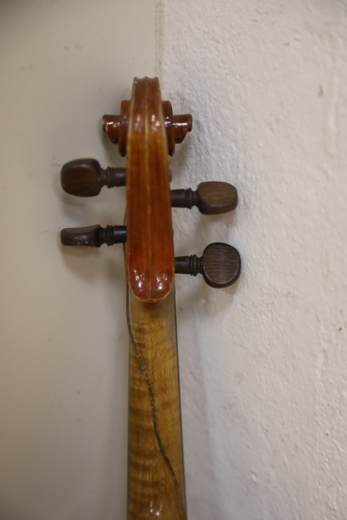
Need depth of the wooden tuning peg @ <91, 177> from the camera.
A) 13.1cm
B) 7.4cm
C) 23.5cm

C)

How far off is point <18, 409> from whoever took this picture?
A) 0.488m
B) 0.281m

B)

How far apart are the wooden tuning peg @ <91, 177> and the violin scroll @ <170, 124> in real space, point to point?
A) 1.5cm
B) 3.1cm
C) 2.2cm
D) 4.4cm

D)

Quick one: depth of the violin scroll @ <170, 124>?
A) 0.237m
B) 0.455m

A)

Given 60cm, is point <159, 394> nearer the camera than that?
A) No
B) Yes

B)

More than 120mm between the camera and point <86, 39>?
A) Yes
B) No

A)

